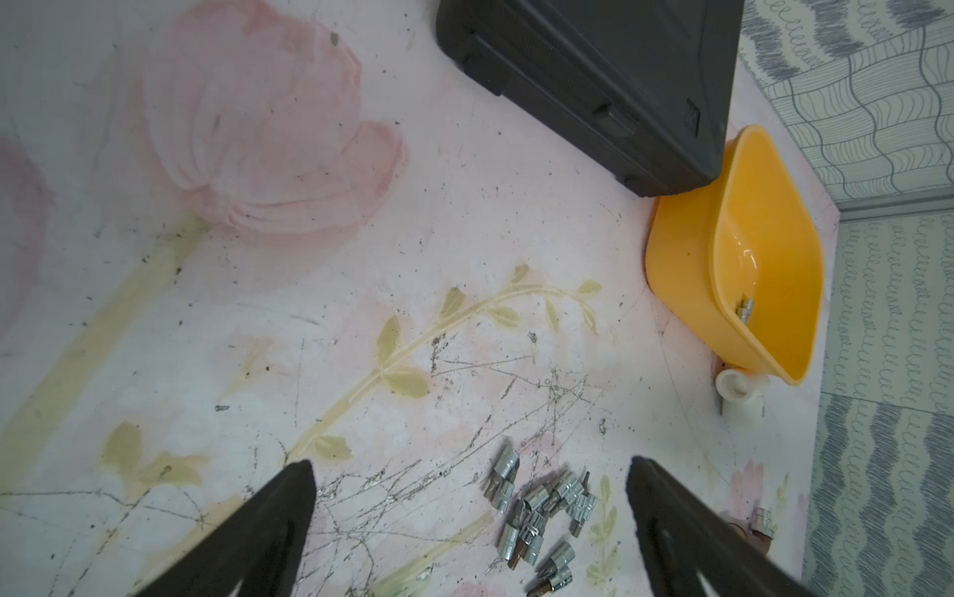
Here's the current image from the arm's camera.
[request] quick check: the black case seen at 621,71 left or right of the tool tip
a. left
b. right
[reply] b.
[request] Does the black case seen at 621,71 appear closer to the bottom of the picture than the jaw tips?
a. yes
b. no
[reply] b.
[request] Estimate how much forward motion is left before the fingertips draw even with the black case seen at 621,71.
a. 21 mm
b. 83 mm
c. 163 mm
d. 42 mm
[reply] c.
